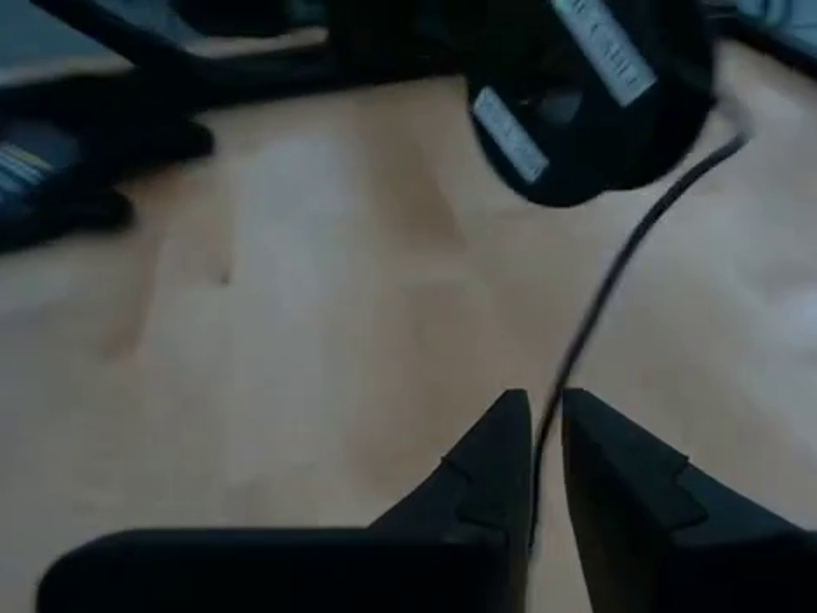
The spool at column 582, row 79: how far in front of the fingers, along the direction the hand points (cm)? around 6.1 cm
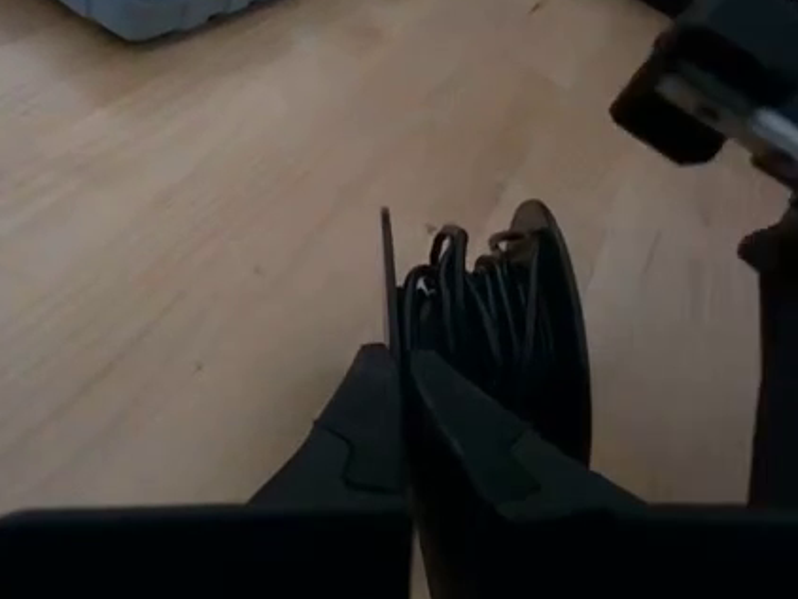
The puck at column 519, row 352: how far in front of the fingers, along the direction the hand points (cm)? around 1.4 cm
